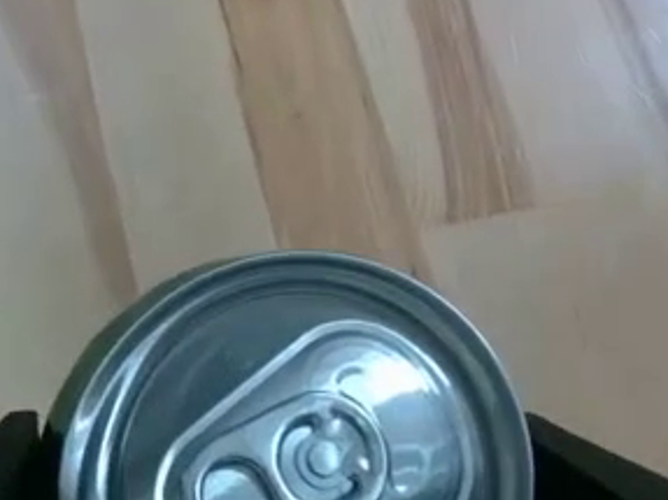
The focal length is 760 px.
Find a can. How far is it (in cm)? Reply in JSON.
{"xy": [287, 426], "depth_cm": 8.8}
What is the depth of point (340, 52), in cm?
24.7
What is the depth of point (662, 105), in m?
0.25
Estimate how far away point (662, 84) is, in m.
0.26
